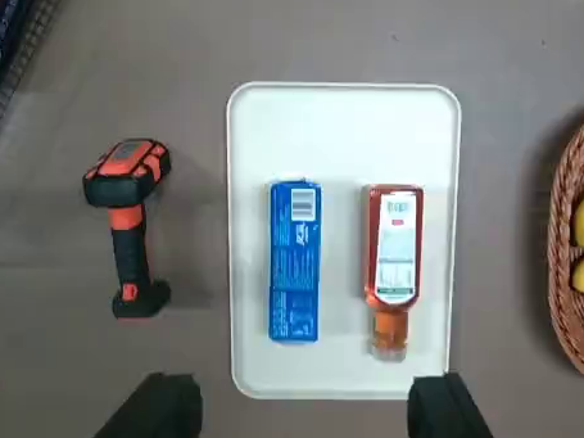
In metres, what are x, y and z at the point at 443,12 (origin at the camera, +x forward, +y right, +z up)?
(0.541, 0.168, 0.230)

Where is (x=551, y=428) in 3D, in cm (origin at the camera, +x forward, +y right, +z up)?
(59.1, 32.7, -26.5)

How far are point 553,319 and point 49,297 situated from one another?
589 millimetres

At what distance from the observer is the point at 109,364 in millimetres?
629

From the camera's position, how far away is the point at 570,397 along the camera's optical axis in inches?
23.01

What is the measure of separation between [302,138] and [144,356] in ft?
1.080

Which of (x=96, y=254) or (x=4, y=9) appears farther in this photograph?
(x=96, y=254)

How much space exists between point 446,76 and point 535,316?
306 millimetres

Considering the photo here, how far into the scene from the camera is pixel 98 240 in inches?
24.04

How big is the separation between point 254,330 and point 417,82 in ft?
1.142

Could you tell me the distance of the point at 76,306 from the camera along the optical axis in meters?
0.623

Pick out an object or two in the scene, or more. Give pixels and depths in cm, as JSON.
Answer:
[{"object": "barcode scanner", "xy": [127, 229], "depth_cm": 51.5}, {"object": "blue Oreo cookies", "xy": [294, 260], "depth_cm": 53.3}, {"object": "tray", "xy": [344, 108], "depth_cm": 56.3}, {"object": "Oriental Leaf beverage", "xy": [393, 262], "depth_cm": 51.8}]

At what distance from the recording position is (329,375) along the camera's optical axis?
606mm

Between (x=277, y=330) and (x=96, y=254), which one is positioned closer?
(x=277, y=330)

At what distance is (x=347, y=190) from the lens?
1.886 feet

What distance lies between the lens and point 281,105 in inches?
22.40

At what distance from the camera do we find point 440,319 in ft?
1.918

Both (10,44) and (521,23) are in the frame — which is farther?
(10,44)
